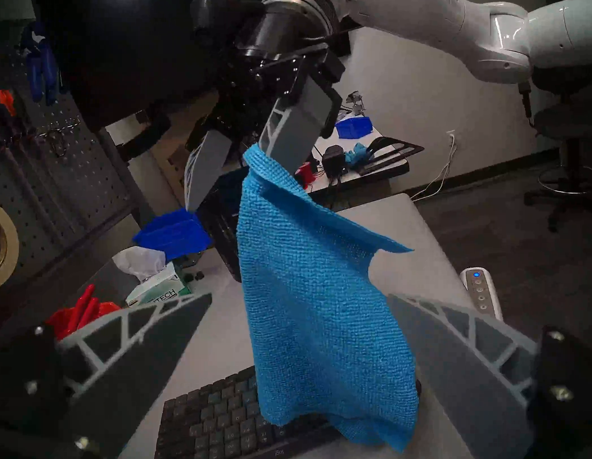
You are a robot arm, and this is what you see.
closer: the surface at <550, 332> or the bright blue shop towel at <321, 312>	the surface at <550, 332>
depth to the surface at <425, 360>	3 inches
the surface at <377, 386> depth (from camera)	6 inches
the surface at <557, 131> camera depth	49 inches
camera range to the surface at <280, 26>	7 inches
nearer of the surface at <82, 37> and the surface at <513, 338>	the surface at <513, 338>
